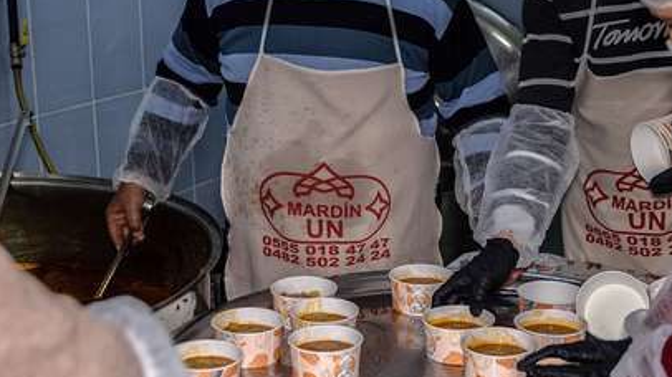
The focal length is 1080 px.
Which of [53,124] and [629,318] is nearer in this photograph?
[629,318]

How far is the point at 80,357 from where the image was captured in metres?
0.83

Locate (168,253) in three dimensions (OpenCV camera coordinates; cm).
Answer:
(-34, 13, 219)

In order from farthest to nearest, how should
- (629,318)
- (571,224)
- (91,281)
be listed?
1. (571,224)
2. (91,281)
3. (629,318)

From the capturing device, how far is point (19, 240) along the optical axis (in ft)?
7.38

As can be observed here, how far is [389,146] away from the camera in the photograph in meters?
2.49

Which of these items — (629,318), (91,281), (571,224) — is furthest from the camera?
(571,224)

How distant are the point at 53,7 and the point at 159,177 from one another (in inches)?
31.6

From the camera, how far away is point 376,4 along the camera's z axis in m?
2.41

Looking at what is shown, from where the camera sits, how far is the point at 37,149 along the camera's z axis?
9.23ft

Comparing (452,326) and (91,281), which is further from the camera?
(91,281)

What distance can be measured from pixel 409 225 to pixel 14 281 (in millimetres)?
1752

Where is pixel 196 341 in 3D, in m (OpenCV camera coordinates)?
(-0.21, 0.23, 1.66)

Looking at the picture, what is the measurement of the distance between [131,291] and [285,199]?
1.50ft

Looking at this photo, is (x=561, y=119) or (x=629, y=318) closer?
(x=629, y=318)

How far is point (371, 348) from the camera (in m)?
1.80

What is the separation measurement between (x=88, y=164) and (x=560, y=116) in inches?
57.4

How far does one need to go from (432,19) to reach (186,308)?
102cm

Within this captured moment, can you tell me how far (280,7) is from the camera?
7.96ft

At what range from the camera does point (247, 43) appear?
8.04ft

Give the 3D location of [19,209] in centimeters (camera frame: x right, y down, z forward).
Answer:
(-65, 4, 223)

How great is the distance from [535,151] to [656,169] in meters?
0.25

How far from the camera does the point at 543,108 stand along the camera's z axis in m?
2.36
